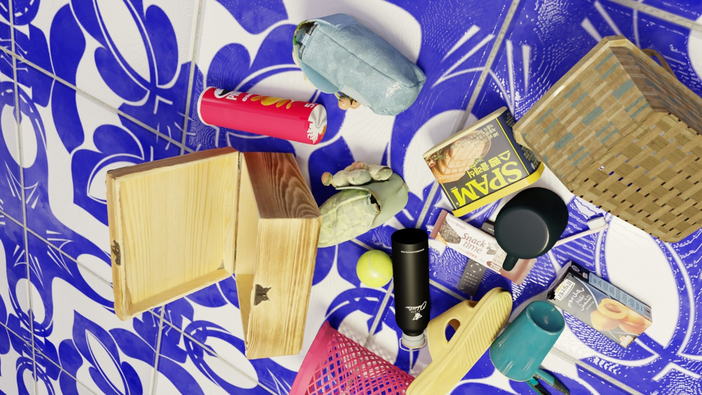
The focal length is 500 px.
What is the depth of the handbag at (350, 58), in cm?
73.2
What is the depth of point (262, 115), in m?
0.827
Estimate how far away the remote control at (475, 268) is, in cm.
80.8
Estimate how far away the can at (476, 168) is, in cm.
71.9
